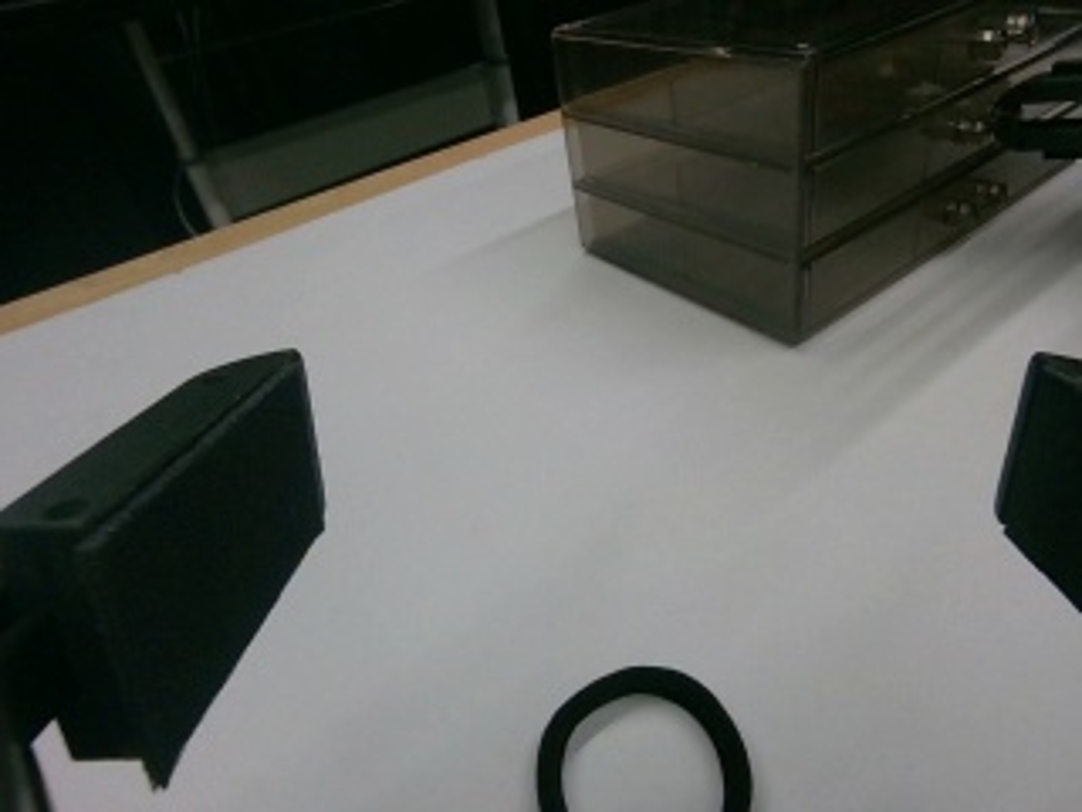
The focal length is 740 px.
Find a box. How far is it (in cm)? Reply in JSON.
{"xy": [789, 160], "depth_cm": 24.3}
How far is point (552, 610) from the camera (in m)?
0.201
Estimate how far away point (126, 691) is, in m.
0.063
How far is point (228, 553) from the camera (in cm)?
7.7
